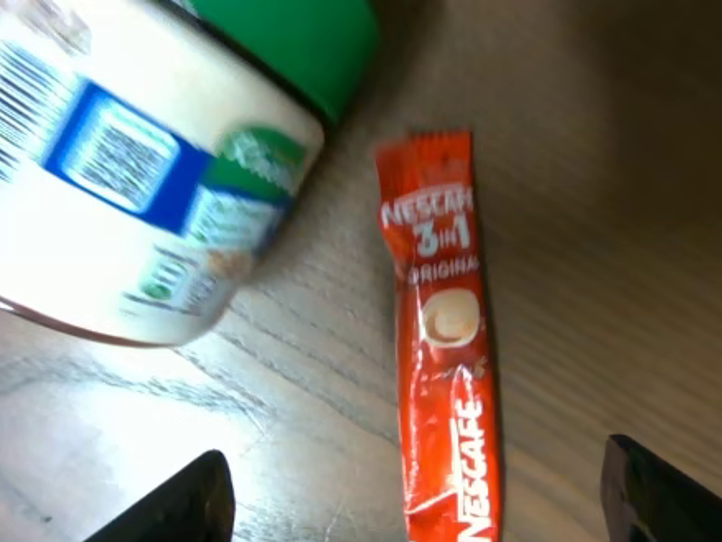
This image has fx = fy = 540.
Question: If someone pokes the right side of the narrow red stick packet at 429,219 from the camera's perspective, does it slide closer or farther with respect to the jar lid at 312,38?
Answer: Closer

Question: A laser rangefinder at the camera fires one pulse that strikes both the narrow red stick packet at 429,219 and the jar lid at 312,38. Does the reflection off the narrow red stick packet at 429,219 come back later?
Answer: Yes

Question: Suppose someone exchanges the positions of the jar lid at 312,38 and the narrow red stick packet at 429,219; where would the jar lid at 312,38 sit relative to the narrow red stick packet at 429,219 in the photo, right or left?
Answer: Right

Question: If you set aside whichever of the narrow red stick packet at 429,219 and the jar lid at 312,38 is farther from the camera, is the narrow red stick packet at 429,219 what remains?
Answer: No

